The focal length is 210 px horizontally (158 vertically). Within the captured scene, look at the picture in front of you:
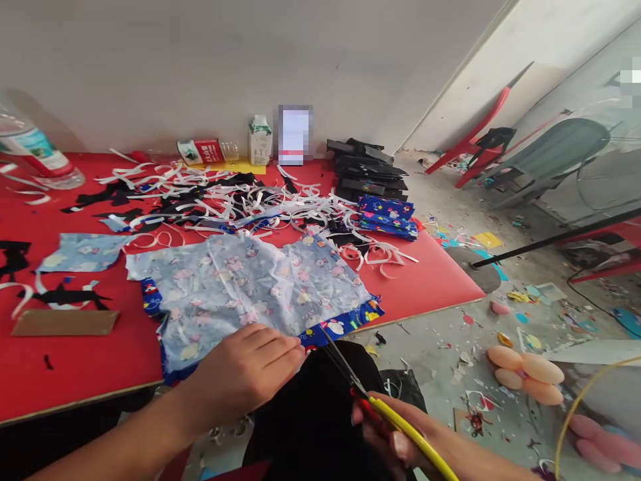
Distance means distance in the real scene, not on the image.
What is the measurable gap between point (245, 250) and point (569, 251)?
305.5 cm

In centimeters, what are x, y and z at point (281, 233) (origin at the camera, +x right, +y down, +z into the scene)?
(-7.9, -1.7, 39.9)

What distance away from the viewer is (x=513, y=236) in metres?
2.04

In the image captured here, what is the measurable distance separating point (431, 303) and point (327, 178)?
0.44 meters

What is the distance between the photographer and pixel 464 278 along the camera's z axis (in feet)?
1.50

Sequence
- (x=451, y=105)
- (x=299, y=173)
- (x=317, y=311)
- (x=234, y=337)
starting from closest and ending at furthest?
(x=234, y=337) → (x=317, y=311) → (x=299, y=173) → (x=451, y=105)

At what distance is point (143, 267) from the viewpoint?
28.6cm

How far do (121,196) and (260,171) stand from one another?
1.003 ft

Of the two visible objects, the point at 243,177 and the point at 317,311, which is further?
the point at 243,177

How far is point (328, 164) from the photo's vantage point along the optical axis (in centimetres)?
62.3

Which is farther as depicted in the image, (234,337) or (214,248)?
(214,248)

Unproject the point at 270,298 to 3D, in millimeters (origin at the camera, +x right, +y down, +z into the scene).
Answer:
(-76, 115, 301)

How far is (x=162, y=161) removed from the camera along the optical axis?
1.427 ft

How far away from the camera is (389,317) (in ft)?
1.14

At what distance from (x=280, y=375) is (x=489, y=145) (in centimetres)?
260.7

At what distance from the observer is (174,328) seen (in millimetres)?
241

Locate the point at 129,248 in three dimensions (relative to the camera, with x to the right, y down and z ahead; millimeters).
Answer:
(-308, 18, 299)

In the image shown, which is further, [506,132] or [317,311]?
[506,132]

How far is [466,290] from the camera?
0.44 meters

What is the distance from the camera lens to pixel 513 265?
1.82 meters

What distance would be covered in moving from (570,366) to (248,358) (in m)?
1.81

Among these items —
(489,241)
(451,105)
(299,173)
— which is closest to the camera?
(299,173)

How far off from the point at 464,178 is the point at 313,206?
2228 mm
